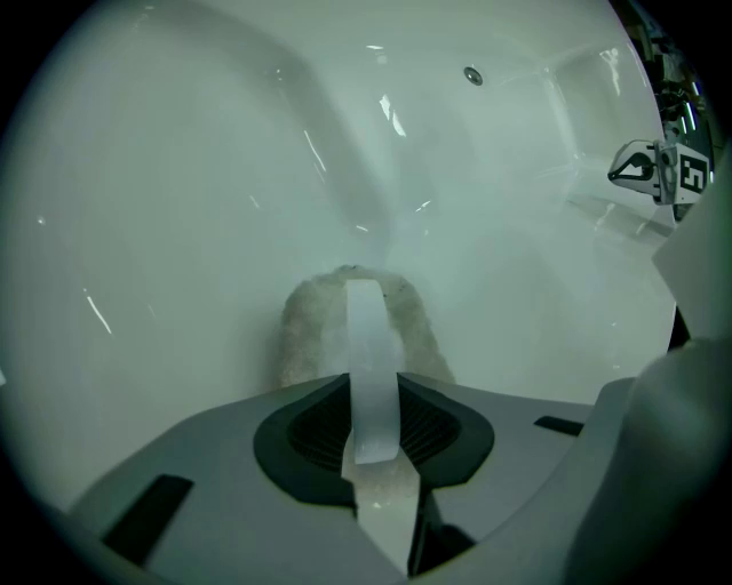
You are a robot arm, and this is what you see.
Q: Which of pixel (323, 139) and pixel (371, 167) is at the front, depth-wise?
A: Pixel (323, 139), by the look of it.
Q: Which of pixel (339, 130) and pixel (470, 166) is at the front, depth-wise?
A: Pixel (339, 130), by the look of it.
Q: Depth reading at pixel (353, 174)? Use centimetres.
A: Approximately 32.4 cm.
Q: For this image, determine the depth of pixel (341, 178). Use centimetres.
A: The camera is 31.5 cm from pixel (341, 178).
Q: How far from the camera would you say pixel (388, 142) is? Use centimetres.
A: Its depth is about 31.7 cm.
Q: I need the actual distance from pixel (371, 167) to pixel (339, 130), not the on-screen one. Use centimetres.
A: 10.7 cm or so.
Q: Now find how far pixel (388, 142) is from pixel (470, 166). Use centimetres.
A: Around 22.9 cm.
